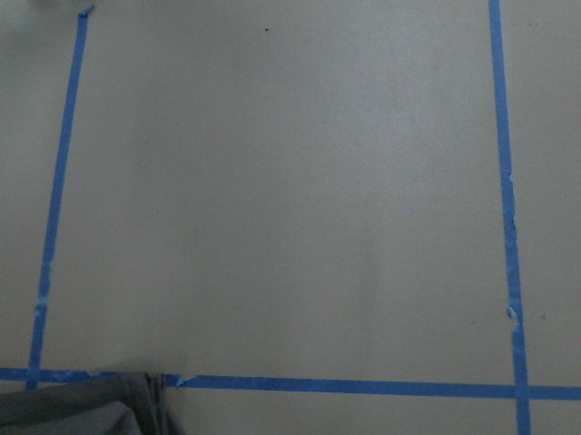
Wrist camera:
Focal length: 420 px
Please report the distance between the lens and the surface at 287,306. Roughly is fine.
It's 35cm away.
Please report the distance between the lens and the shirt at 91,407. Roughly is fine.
It's 34cm away.
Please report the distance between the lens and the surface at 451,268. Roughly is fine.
It's 35cm away.
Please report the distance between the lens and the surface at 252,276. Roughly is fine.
It's 36cm away.
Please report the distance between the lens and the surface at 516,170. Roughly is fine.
It's 36cm away.
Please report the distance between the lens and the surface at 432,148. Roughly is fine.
It's 37cm away.
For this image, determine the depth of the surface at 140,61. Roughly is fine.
Approximately 41cm.
